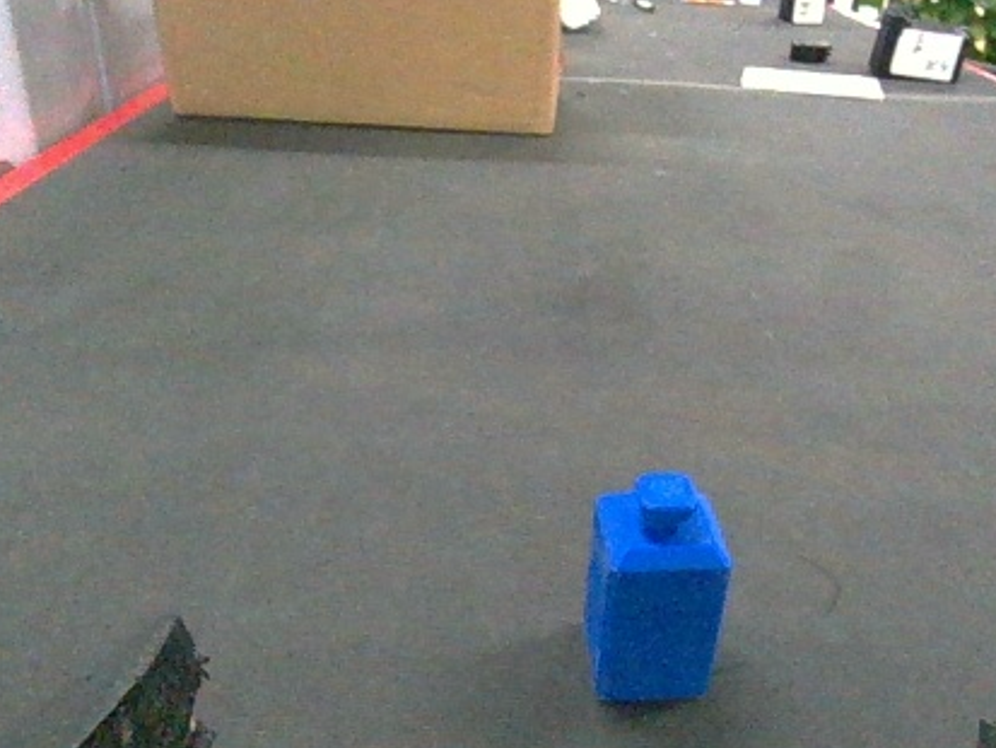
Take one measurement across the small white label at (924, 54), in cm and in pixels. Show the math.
Actual span: about 10.3 cm
Edges: (894, 51), (959, 59)
Span in the image = sqrt((959 - 894)^2 + (59 - 51)^2) = 65 px
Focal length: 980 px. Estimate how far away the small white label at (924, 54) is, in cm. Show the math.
Depth = focal length * actual span / span in the image = 980 * 10.3 / 65 = 155.3 cm
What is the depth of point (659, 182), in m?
1.020
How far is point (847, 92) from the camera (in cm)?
148.3
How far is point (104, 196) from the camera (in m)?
0.909
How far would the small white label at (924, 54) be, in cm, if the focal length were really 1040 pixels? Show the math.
Depth = focal length * actual span / span in the image = 1040 * 10.3 / 65 = 164.8 cm
